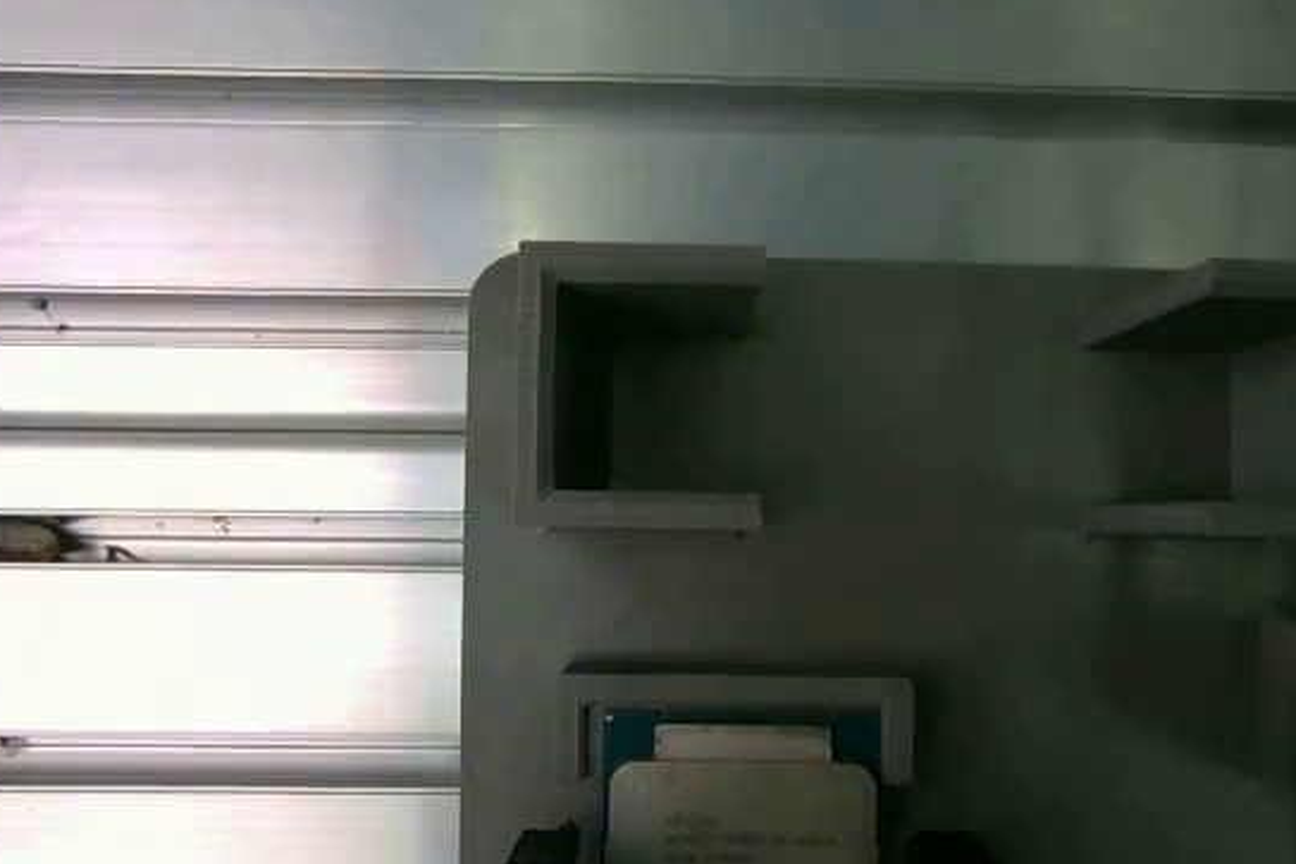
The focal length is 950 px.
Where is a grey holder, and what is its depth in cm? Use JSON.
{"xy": [1280, 390], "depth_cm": 15.2}
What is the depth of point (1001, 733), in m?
0.17
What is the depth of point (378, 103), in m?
0.17
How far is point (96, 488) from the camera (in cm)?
16.9
